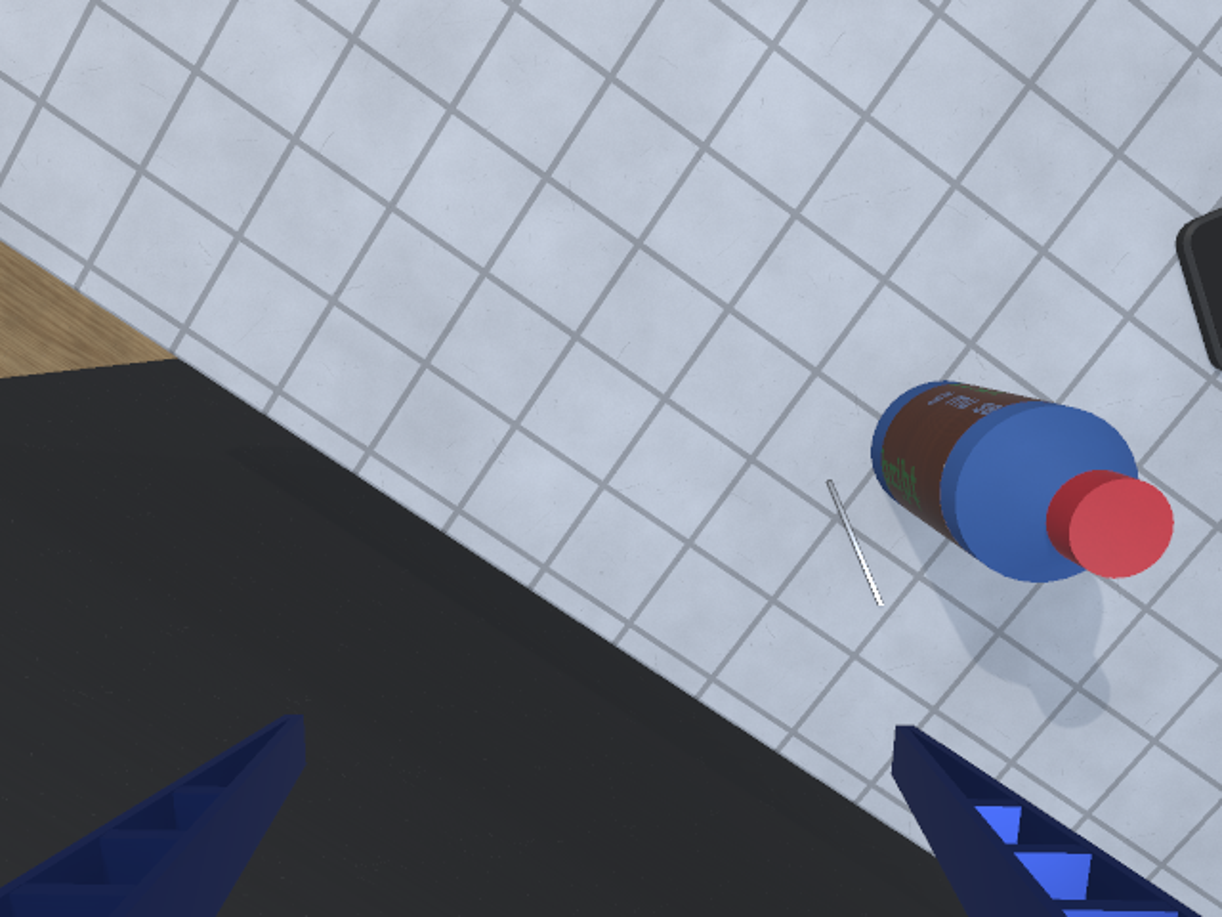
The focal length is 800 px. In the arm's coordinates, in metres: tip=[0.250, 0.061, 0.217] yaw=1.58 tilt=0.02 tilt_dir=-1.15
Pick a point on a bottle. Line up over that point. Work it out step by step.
Bottle: at (1020, 482)
Spot straight below the gripper: (614, 462)
Offset right in the image ~ 0.131 m
Offset up in the image ~ 0.018 m (measured parallel to the ground, though from here the point appears below the landing spot)
Image right, in the arm's axes = (cos(yaw), sin(yaw)) = (cos(1.58), sin(1.58)) = (-0.009, 1.000)
Image up, in the arm's axes = (-sin(yaw), cos(yaw)) = (-1.000, -0.009)
Move = offset right * image right + offset up * image up = 0.131 * (-0.009, 1.000) + 0.018 * (-1.000, -0.009) = (-0.019, 0.131) m
New position = tip + move = (0.250, 0.061) + (-0.019, 0.131) = (0.231, 0.192) m
Distance to move = sqrt((-0.019)**2 + 0.131**2) = 0.132 m
Lined up to begin with (within 0.02 m)? 0.132 >= 0.02, so no
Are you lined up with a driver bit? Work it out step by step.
Driver bit: at (854, 541)
Spot straight below the gripper: (614, 462)
Offset right in the image ~ 0.113 m
Offset up in the image ~ -0.034 m
Image right, in the arm's axes = (cos(yaw), sin(yaw)) = (cos(1.58), sin(1.58)) = (-0.009, 1.000)
Image up, in the arm's axes = (-sin(yaw), cos(yaw)) = (-1.000, -0.009)
Move = offset right * image right + offset up * image up = 0.113 * (-0.009, 1.000) + (-0.034) * (-1.000, -0.009) = (0.033, 0.113) m
New position = tip + move = (0.250, 0.061) + (0.033, 0.113) = (0.283, 0.174) m
Distance to move = sqrt(0.033**2 + 0.113**2) = 0.118 m
Lined up (within 0.02 m)? 0.118 >= 0.02, so no
